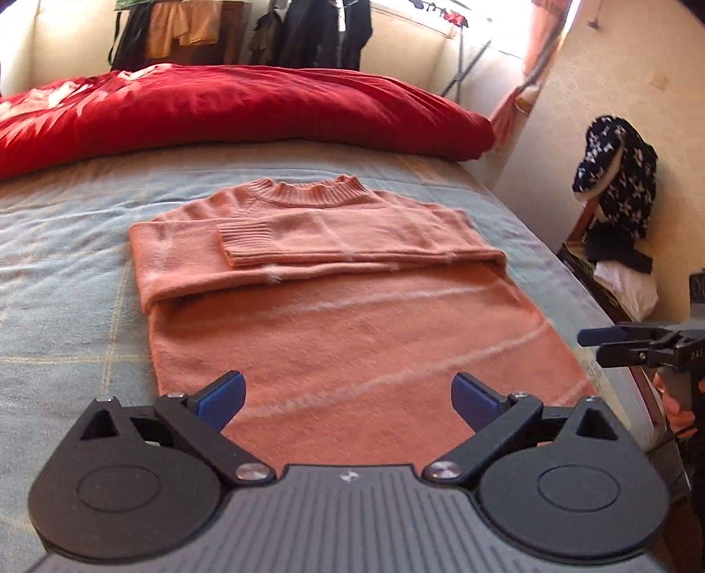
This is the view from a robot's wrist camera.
what is distance between the ribbed cuff seen at x=246, y=243 and point x=271, y=210
[A] 0.10 m
[B] 0.17 m
Answer: A
Estimate the camera's range to the bunched red duvet seen at x=246, y=110.
[A] 0.52 m
[B] 1.00 m
Answer: A
Tell me which of point x=373, y=29 and the pale blue checked blanket seen at x=66, y=282 is more distant from the lens.
[A] point x=373, y=29
[B] the pale blue checked blanket seen at x=66, y=282
Answer: A
What is the distance between the camera and the ribbed cuff seen at x=246, y=243?
[A] 0.52 m
[B] 0.20 m
[C] 0.32 m
Answer: C
Which sits closer to the camera, point x=362, y=376 or point x=271, y=210, in this frame?
[A] point x=271, y=210
[B] point x=362, y=376
Answer: B
What's the spatial distance between the pale blue checked blanket seen at x=66, y=282 and the bunched red duvet seen at x=246, y=110?
[A] 0.44 m
[B] 1.64 m
[C] 0.68 m
[D] 1.06 m
Answer: A
Depth estimate for point x=397, y=73, please.
[A] 8.06 m
[B] 1.09 m
[C] 4.14 m
[D] 2.13 m
Answer: D
